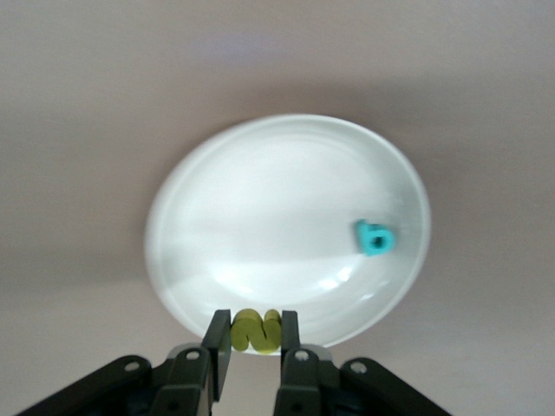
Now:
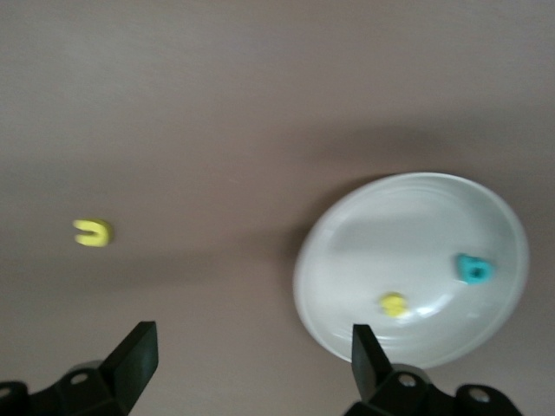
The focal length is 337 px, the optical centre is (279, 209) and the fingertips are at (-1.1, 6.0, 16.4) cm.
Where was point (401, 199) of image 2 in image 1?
[285, 152]
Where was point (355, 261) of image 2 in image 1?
[233, 230]
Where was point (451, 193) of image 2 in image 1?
[347, 145]
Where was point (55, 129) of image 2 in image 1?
out of view
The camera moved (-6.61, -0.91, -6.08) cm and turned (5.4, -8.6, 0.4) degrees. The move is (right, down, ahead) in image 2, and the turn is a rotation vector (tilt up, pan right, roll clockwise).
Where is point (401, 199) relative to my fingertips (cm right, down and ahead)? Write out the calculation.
Match in image 1: (285, 152)
Lens distortion: small
With the camera's turn undone = (285, 152) rotated by (-5.4, 8.6, -0.4) degrees = (336, 184)
Shift in x = 336 - 401 = -65 px
Pixels from centre = 336 - 279 = 57 px
Depth = (focal length * move right - pixels from centre * move ahead) / shift = (337 * (-6.61) - 57 * (-6.08)) / (-65) = (-2227.57 - (-346.56)) / (-65) = -1881.01 / (-65) = 28.9 cm
Right of the camera = (x - centre x) * depth / focal length = (401 - 279) * 28.9 / 337 = 10.5 cm
Down from the camera = (y - centre y) * depth / focal length = (199 - 209) * 28.9 / 337 = -0.9 cm
From the fingertips = (right, down, depth) - fingertips = (10.5, -0.9, 28.9) - (-1.1, 6.0, 16.4) = (11.6, -6.9, 12.5) cm
Between the fingers? no
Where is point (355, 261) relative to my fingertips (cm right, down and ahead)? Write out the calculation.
Match in image 1: (233, 230)
Lens distortion: small
With the camera's turn undone = (233, 230) rotated by (-5.4, 8.6, -0.4) degrees = (284, 262)
Shift in x = 284 - 355 = -71 px
Pixels from centre = 284 - 279 = 5 px
Depth = (focal length * move right - pixels from centre * move ahead) / shift = (337 * (-6.61) - 5 * (-6.08)) / (-71) = (-2227.57 - (-30.4)) / (-71) = -2197.17 / (-71) = 30.9 cm
Right of the camera = (x - centre x) * depth / focal length = (355 - 279) * 30.9 / 337 = 7.0 cm
Down from the camera = (y - centre y) * depth / focal length = (261 - 209) * 30.9 / 337 = 4.8 cm
From the fingertips = (right, down, depth) - fingertips = (7.0, 4.8, 30.9) - (-1.1, 6.0, 16.4) = (8.1, -1.2, 14.5) cm
Between the fingers? no
